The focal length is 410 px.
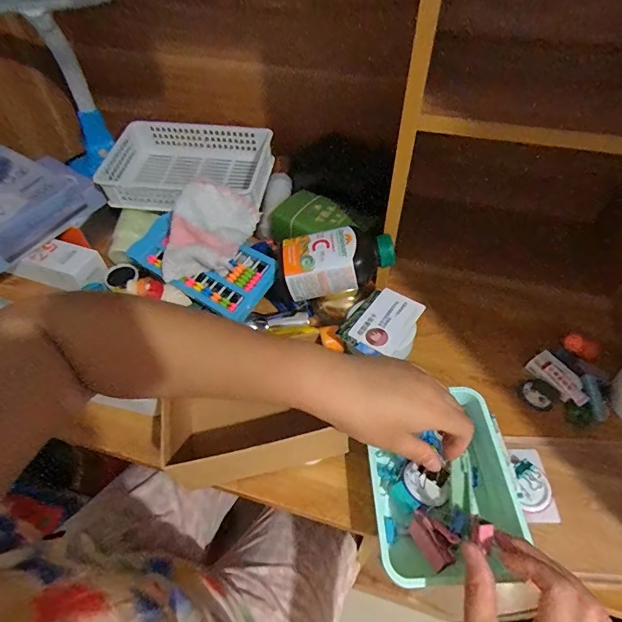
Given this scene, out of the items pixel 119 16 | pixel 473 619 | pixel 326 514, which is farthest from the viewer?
pixel 119 16

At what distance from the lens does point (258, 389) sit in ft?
1.075

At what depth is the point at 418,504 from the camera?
0.382 metres

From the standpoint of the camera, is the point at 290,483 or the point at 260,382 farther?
the point at 290,483

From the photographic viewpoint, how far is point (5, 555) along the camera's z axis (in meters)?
0.254

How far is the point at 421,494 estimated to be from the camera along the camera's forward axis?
391 millimetres

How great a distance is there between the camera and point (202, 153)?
2.162 feet

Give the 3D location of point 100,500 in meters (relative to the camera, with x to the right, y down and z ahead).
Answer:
(-0.303, 0.273, 0.586)

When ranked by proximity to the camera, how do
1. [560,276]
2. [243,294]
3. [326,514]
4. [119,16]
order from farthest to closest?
[119,16] > [560,276] > [243,294] > [326,514]

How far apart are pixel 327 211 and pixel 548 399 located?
366mm

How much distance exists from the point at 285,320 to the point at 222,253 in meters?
0.112

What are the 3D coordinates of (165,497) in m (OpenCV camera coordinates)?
(-0.211, 0.271, 0.591)

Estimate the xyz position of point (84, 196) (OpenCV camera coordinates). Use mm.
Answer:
(-328, -166, 590)

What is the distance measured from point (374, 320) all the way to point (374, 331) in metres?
0.015

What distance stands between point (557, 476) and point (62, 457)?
62.5cm

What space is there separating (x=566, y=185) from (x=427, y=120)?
258 mm

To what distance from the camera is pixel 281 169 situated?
2.177 feet

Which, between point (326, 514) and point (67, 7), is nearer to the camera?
point (326, 514)

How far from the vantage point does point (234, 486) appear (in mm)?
411

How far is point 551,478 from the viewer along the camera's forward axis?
1.334 feet

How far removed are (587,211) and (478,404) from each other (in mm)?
299

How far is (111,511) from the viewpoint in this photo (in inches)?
22.05

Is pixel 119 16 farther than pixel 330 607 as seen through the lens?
Yes
